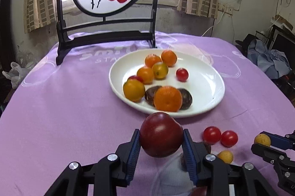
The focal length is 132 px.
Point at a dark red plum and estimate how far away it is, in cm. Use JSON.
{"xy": [161, 135], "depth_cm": 9.8}
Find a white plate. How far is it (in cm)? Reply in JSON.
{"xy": [207, 97], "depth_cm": 26.8}
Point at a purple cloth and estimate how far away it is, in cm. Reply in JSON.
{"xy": [56, 114], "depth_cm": 19.8}
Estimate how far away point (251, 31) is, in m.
1.045
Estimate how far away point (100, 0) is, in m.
0.300
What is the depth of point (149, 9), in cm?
85.2
